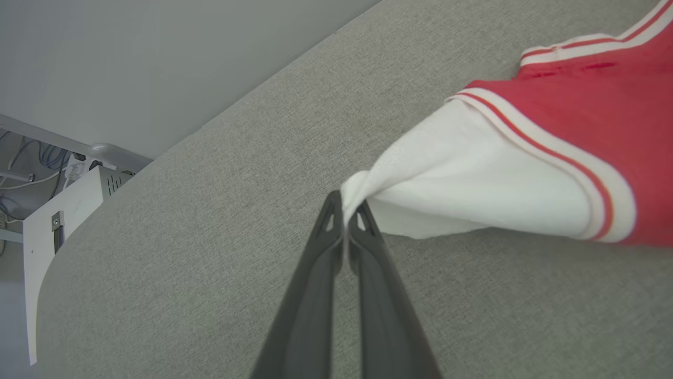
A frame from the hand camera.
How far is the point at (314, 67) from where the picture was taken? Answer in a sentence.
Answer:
The point at (314, 67) is at a depth of 0.238m.
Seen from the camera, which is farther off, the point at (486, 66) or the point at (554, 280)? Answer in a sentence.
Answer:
Of the point at (486, 66) and the point at (554, 280), the more remote from the camera is the point at (486, 66).
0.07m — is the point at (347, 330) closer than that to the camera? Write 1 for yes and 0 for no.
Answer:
0
